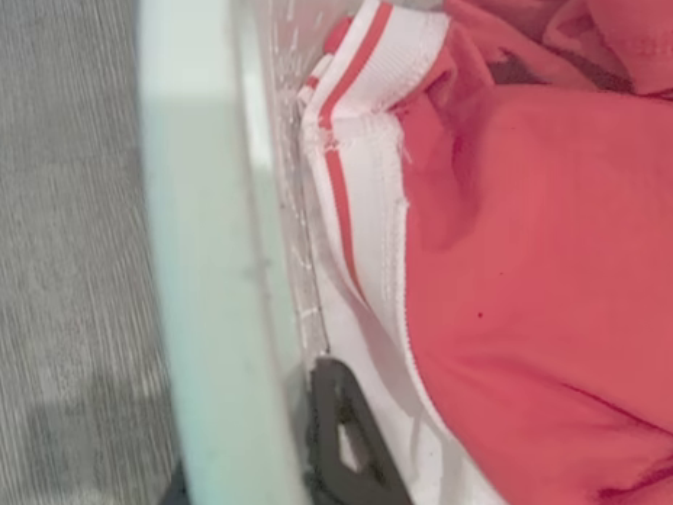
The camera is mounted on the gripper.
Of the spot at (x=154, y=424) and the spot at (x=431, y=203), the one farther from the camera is the spot at (x=154, y=424).
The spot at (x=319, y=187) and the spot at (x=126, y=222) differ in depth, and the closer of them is the spot at (x=319, y=187).
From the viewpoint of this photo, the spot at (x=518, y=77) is 18.5 cm away.
